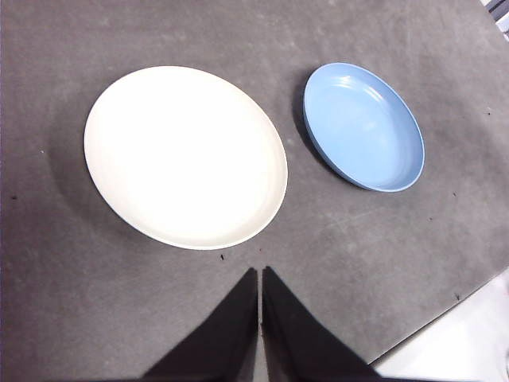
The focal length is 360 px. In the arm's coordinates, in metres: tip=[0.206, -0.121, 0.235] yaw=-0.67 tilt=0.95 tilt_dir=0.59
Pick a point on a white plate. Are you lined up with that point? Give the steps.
White plate: pixel (184, 156)
Going straight down, the gripper lands at: (159, 352)
Gap right in the image ≈ -0.002 m
Gap up in the image ≈ 0.182 m
Image right, in the arm's axes = (cos(yaw), sin(yaw)) = (cos(-0.67), sin(-0.67)) = (0.784, -0.621)
Image up, in the arm's axes = (-sin(yaw), cos(yaw)) = (0.621, 0.784)
Move = gap right · image right + gap up · image up = -0.002 · (0.784, -0.621) + 0.182 · (0.621, 0.784) = (0.111, 0.144) m
Goal = tip + move = (0.206, -0.121) + (0.111, 0.144) = (0.317, 0.023) m
Distance to move = √(0.111² + 0.144²) = 0.182 m
Lined up (within 0.02 m)? 0.182 ≥ 0.02, so no
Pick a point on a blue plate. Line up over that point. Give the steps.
Blue plate: pixel (363, 126)
Going straight down, the gripper lands at: (159, 352)
Gap right in the image ≈ 0.244 m
Gap up in the image ≈ 0.303 m
Image right, in the arm's axes = (cos(yaw), sin(yaw)) = (cos(-0.67), sin(-0.67)) = (0.784, -0.621)
Image up, in the arm's axes = (-sin(yaw), cos(yaw)) = (0.621, 0.784)
Move = gap right · image right + gap up · image up = 0.244 · (0.784, -0.621) + 0.303 · (0.621, 0.784) = (0.379, 0.086) m
Goal = tip + move = (0.206, -0.121) + (0.379, 0.086) = (0.585, -0.035) m
Distance to move = √(0.379² + 0.086²) = 0.389 m
Lined up to begin with (within 0.02 m)? 0.389 ≥ 0.02, so no
